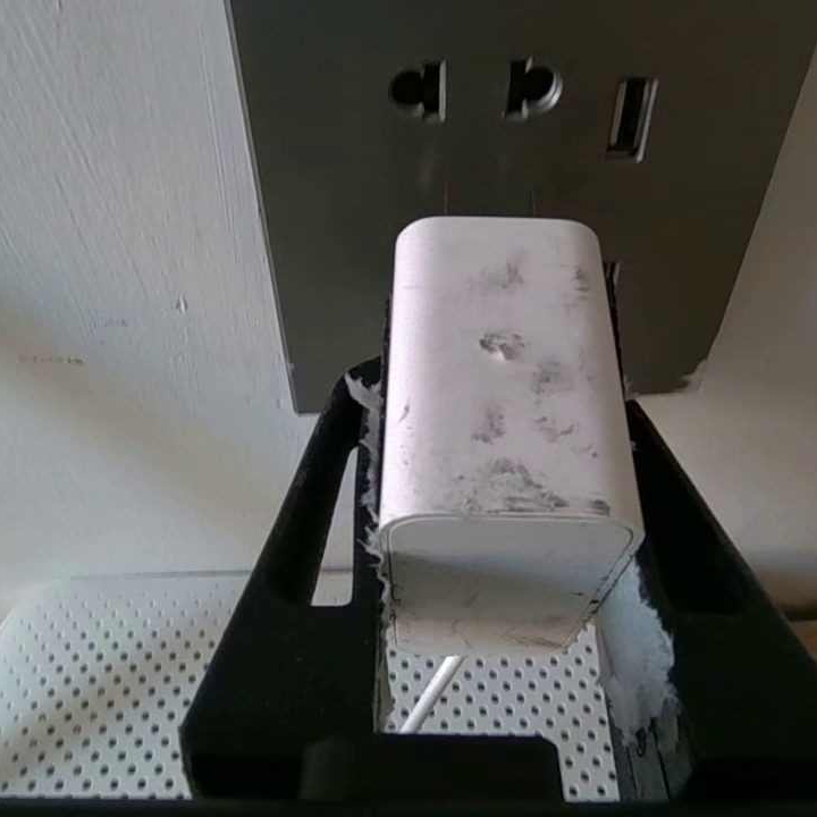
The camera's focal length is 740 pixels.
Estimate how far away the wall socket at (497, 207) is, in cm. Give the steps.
Actual span ≈ 8.5 cm
Endpoints: (260, 207), (760, 207)
Span in the image = 760 - 260 = 500 px
Distance = focal length × actual span / span in the image = 740 × 8.5 / 500 = 12.6 cm
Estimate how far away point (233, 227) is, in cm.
13.5
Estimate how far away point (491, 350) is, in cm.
9.5
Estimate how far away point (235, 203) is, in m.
0.131
